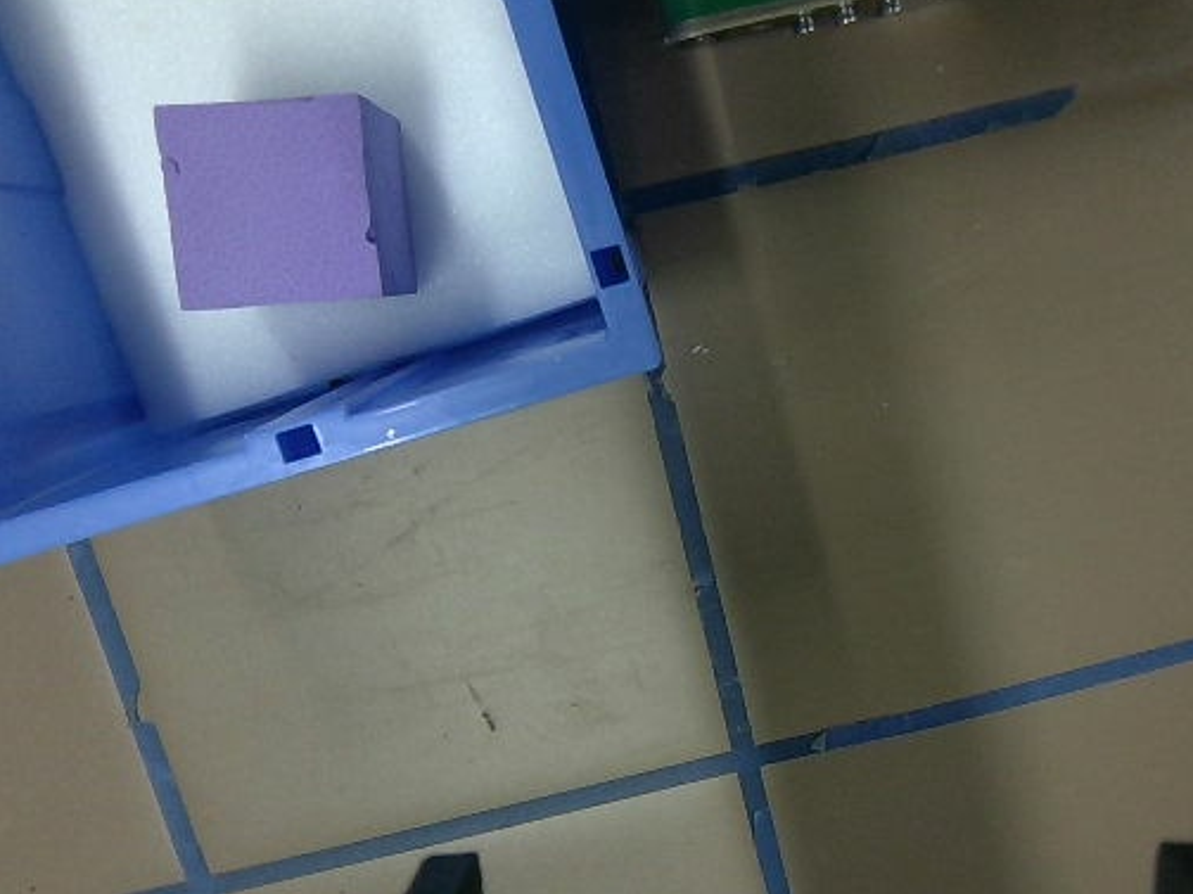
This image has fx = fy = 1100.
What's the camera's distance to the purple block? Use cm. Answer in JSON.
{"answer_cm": 33.0}

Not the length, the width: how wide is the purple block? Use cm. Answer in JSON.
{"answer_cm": 7.1}

